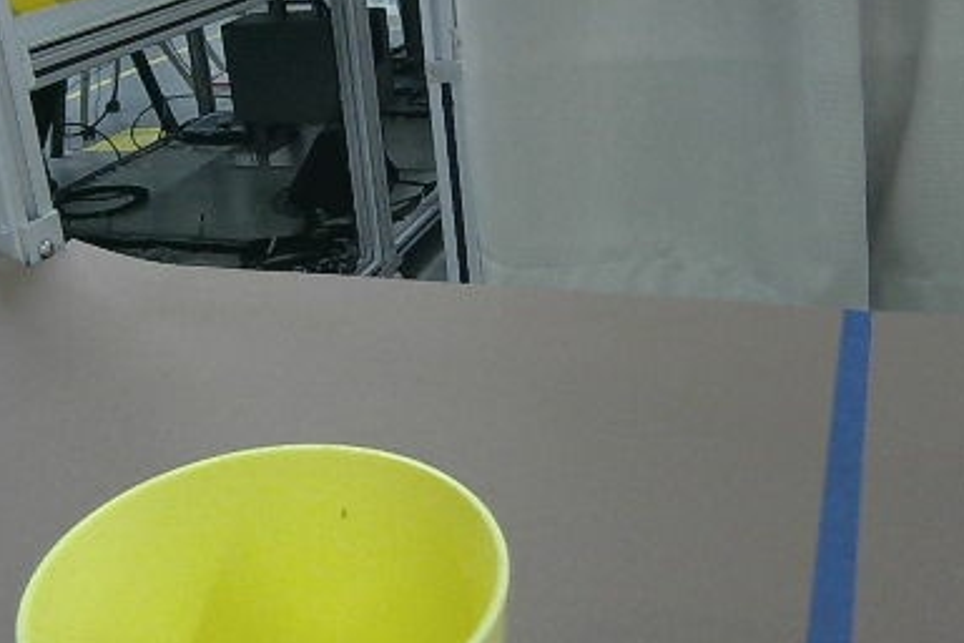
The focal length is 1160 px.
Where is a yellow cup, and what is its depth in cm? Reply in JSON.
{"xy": [267, 626], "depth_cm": 21.0}
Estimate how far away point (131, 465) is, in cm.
41.8
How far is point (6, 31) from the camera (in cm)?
56.4
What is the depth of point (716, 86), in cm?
99.0
